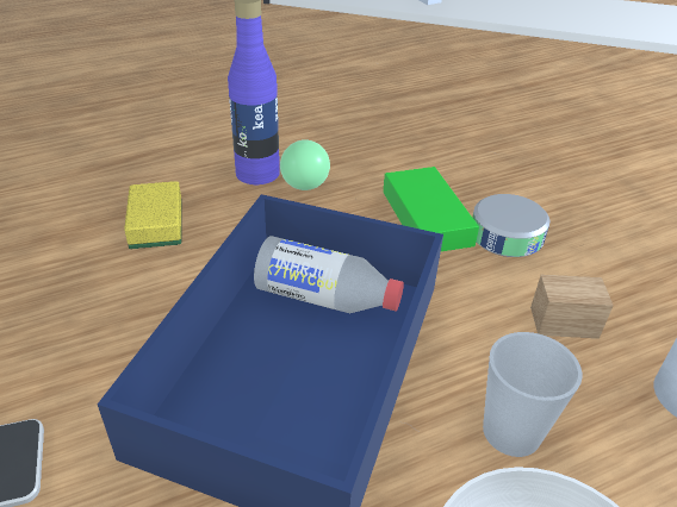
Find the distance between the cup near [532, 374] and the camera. 53.8 centimetres
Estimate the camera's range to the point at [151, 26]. 127.7 centimetres
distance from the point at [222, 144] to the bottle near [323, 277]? 38.1 centimetres
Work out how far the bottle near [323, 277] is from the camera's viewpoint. 61.9 centimetres
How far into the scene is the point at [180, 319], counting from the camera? 55.2 centimetres
